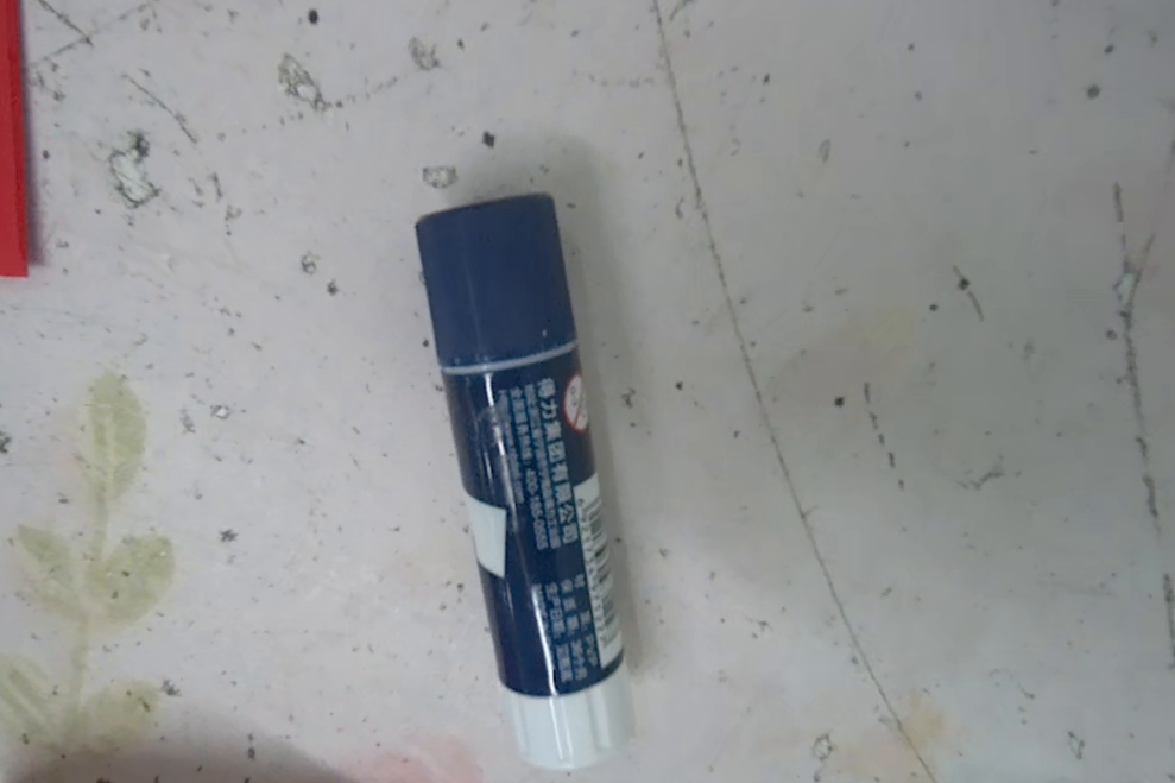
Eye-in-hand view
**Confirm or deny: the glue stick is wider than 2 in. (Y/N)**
N

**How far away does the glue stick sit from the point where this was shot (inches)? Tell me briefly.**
From the lens, the glue stick is about 5.5 in away.

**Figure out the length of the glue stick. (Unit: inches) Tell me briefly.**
Tip to tip, the glue stick measures about 3.8 in.

